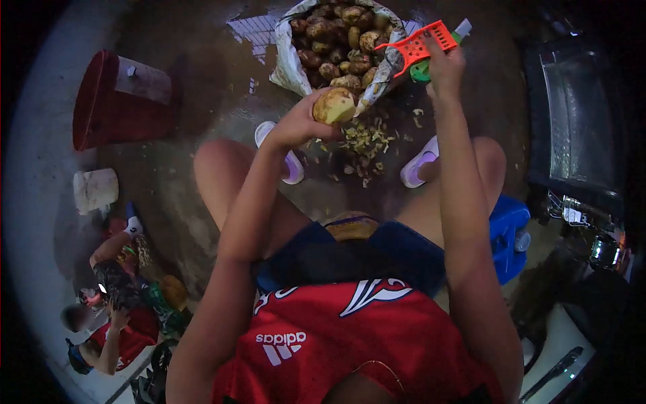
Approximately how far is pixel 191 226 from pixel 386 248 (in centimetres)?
102.5

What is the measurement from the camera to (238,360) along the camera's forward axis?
0.14 m

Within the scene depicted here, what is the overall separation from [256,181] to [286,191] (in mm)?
529

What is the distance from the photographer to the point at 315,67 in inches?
20.63

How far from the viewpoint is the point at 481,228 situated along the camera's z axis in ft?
0.74

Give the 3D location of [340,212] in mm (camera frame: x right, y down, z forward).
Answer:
(71, 45, 807)

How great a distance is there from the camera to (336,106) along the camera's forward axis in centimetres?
25.3

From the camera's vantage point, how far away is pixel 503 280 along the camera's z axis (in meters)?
0.43

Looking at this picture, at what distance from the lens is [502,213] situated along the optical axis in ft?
1.38

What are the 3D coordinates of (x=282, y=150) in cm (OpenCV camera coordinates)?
(-5.9, -7.4, 29.8)

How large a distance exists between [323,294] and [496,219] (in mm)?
528

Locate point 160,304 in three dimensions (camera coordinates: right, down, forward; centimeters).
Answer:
(-85.7, 55.4, 74.9)

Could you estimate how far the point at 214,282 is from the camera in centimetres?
25.7

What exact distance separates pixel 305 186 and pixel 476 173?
0.64 m

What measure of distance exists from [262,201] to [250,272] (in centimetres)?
11.2

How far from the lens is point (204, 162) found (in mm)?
327

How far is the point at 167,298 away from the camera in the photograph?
0.79 metres

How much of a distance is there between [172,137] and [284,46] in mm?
793
